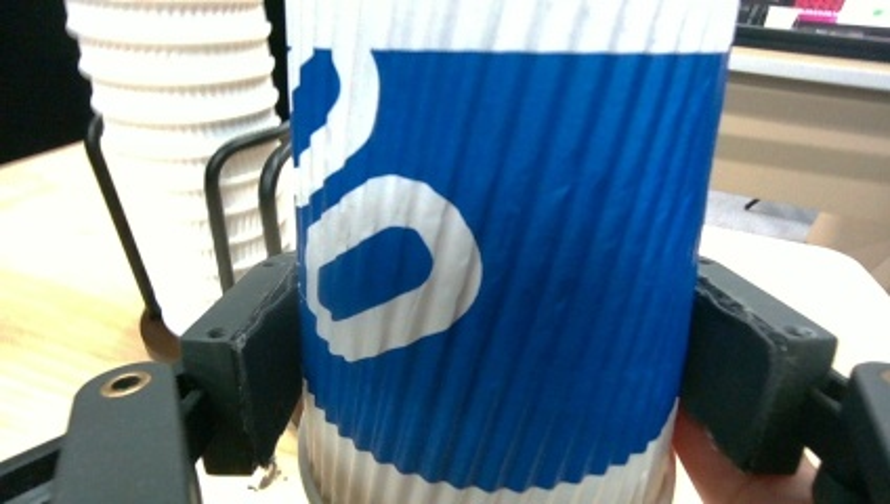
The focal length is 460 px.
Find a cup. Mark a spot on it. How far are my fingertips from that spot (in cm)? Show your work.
Where the fingertips would meet: pixel (479, 286), depth ≈ 11.2 cm
Cup: pixel (504, 261), depth ≈ 5.3 cm
Ahead = object depth - fingertip depth = 5.3 - 11.2 = -5.9 cm
Right of the fingertips ≈ -0.2 cm
Down from the fingertips ≈ -0.7 cm
Distance = √(ahead² + right² + down²) = √((-5.9)² + (-0.2)² + (-0.7)²) = 5.9 cm
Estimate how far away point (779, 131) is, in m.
1.307
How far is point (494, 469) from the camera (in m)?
0.062
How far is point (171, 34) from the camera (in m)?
0.171
